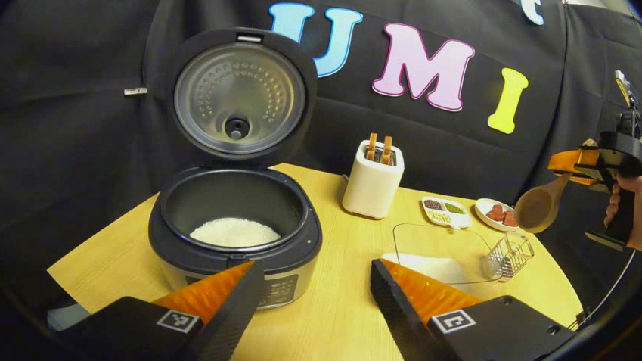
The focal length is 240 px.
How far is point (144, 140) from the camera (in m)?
0.812
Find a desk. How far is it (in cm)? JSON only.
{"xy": [327, 331], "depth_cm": 27.1}
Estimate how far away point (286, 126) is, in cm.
40.7
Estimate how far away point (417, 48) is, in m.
0.718
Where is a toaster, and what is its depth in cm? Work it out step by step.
Location: (373, 180)
Opposite edges: (351, 169), (399, 184)
Size in the image = sqrt((399 - 351)^2 + (184 - 169)^2) = 50 px
Actual size ≈ 12.5 cm
Depth = focal length * actual size / size in the image = 240 * 12.5 / 50 = 60.0 cm
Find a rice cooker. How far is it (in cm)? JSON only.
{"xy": [235, 241], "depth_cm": 36.4}
